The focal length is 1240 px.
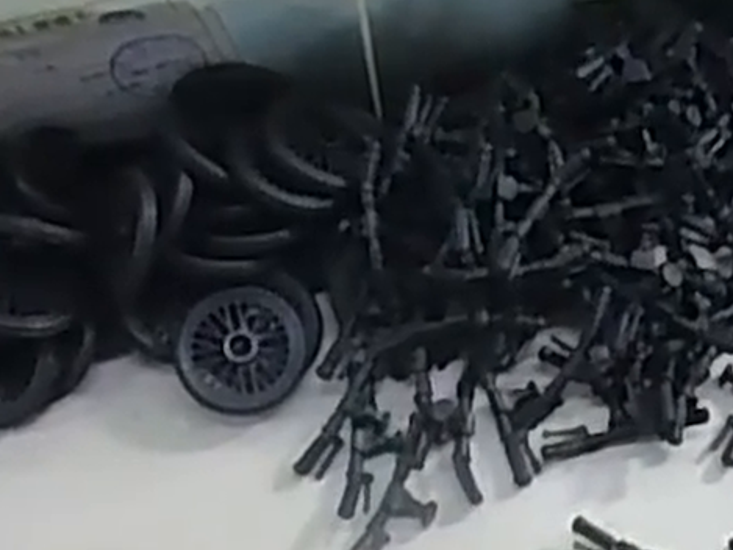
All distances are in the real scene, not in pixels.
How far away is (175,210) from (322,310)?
2.14 inches

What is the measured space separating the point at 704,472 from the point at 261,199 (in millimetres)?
151

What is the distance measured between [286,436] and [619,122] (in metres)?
0.135

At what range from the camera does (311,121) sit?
37.8 cm

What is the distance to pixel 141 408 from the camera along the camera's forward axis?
0.380 meters

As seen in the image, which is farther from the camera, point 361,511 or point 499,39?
point 499,39

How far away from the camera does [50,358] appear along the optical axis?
371 millimetres

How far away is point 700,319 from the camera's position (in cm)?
36.3

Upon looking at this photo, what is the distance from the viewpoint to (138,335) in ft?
1.237

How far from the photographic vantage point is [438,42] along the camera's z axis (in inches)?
15.43

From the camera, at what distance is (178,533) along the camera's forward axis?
361 mm

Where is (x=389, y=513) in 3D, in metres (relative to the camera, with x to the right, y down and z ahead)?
(0.007, 0.067, 0.353)

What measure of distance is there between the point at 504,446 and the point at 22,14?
0.178 m

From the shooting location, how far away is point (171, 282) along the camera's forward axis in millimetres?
371

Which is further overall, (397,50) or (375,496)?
(397,50)

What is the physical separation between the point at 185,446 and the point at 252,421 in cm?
2.1

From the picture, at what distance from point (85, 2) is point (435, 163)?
0.111 meters

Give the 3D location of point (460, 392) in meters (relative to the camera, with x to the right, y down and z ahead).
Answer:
(0.028, 0.035, 0.366)

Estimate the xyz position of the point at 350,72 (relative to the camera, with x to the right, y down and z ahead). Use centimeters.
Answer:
(-0.5, -6.4, 39.3)

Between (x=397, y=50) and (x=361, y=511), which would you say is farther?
(x=397, y=50)

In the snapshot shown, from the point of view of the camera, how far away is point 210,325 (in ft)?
1.217
